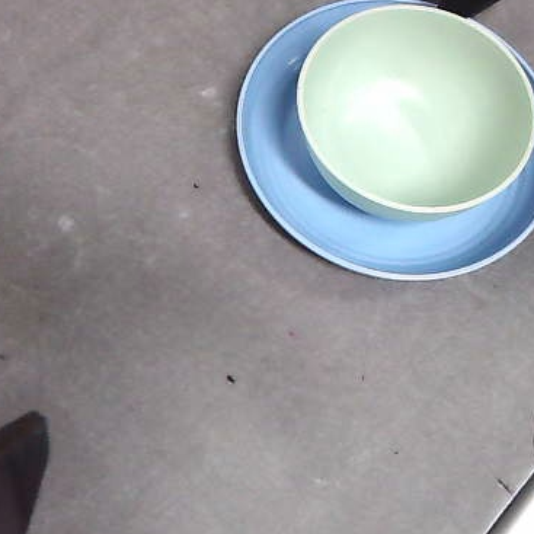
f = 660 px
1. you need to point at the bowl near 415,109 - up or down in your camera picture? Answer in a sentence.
That's a move up.
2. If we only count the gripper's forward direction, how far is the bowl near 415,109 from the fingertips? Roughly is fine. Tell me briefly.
Around 0.33 m forward.
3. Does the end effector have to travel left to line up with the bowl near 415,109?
No
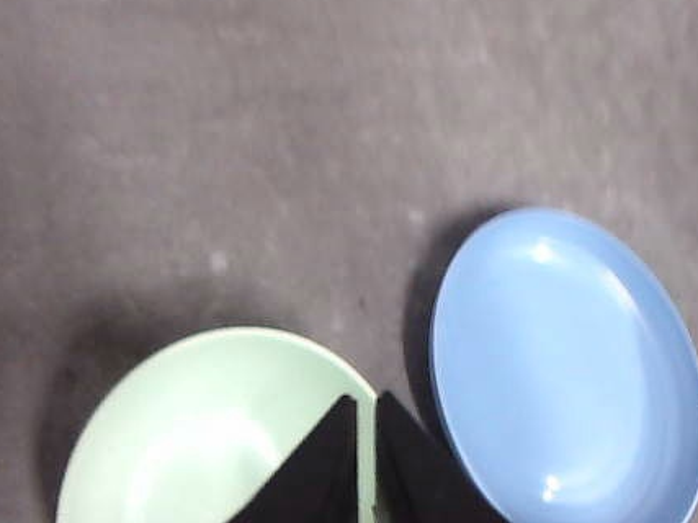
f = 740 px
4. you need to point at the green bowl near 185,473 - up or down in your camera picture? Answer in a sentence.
That's a move down.
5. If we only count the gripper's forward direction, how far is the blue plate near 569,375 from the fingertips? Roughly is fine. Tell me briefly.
Around 0.28 m forward.
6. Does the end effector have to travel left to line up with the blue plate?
No
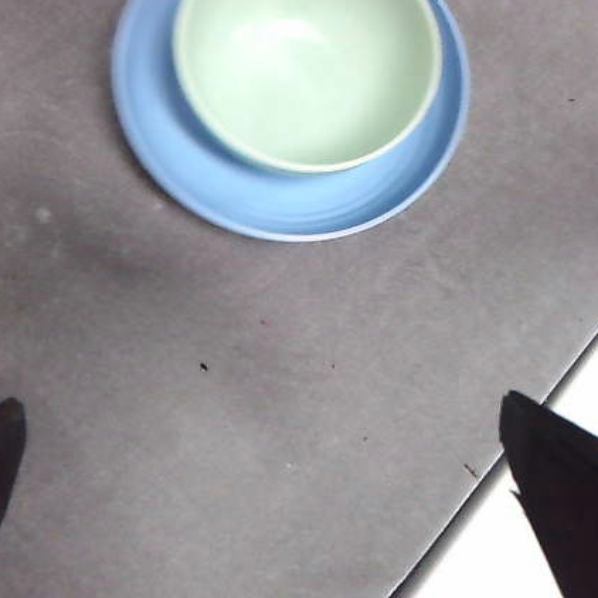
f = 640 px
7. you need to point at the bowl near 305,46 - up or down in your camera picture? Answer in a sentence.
That's a move up.
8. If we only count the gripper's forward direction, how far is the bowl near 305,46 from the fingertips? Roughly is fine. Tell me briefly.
Around 0.35 m forward.
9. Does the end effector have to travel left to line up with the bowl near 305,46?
No
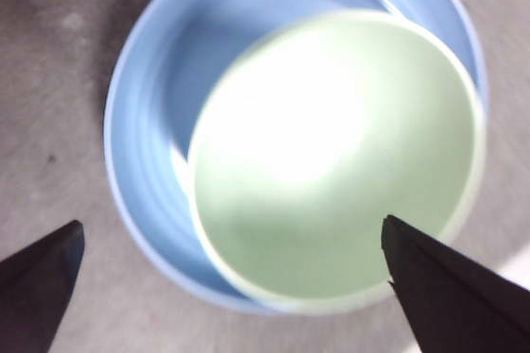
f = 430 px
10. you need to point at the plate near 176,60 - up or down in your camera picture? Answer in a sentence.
That's a move up.
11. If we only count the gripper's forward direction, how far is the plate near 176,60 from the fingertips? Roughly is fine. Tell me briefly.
Around 0.10 m forward.
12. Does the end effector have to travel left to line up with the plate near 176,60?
Yes
